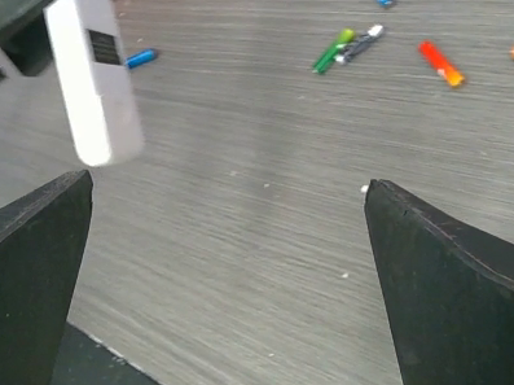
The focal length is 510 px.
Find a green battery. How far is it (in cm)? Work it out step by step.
Location: (347, 35)
Edges: (315, 72), (351, 29)
Span in pixels = sqrt((351 - 315)**2 + (72 - 29)**2) = 56 px
Actual span ~ 4.4 cm
Depth = focal length * actual span / span in pixels = 510 * 4.4 / 56 = 40.1 cm
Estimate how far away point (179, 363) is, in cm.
38.9
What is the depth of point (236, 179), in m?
0.421
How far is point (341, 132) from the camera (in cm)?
38.8
